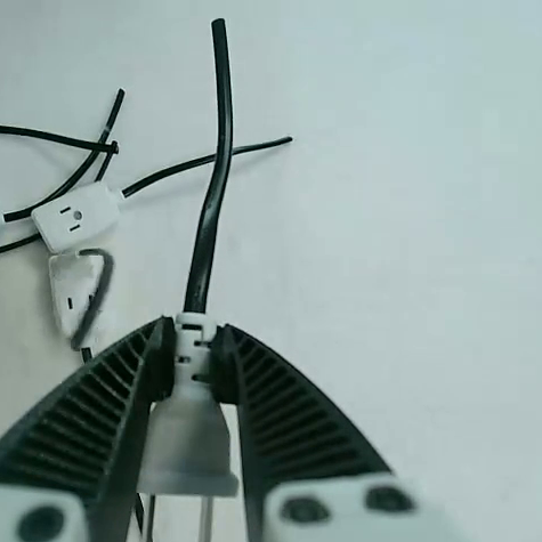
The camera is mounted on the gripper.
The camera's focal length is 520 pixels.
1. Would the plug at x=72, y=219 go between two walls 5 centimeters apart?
Yes.
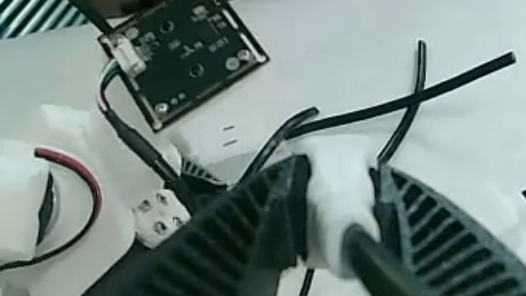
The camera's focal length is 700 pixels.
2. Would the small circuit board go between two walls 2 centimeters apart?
No.
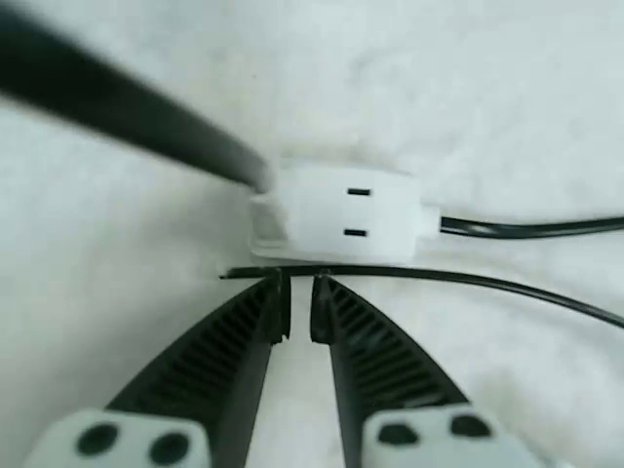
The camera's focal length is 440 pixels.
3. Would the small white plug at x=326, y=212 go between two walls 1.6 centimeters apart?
No.
